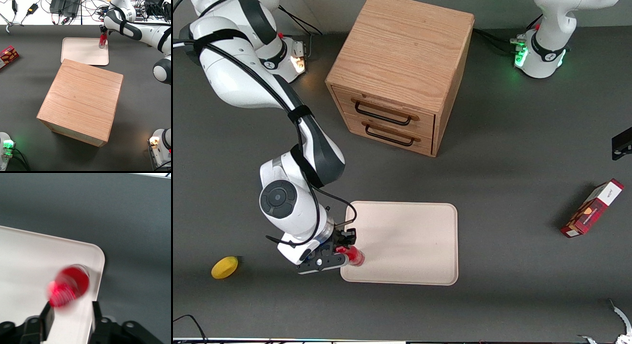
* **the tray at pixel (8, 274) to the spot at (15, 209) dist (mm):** 147
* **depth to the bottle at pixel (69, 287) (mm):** 139
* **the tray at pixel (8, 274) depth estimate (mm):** 311
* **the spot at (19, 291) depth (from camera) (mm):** 310
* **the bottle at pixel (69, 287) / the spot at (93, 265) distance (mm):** 174
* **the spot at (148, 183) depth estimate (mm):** 312
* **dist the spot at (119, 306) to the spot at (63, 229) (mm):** 207
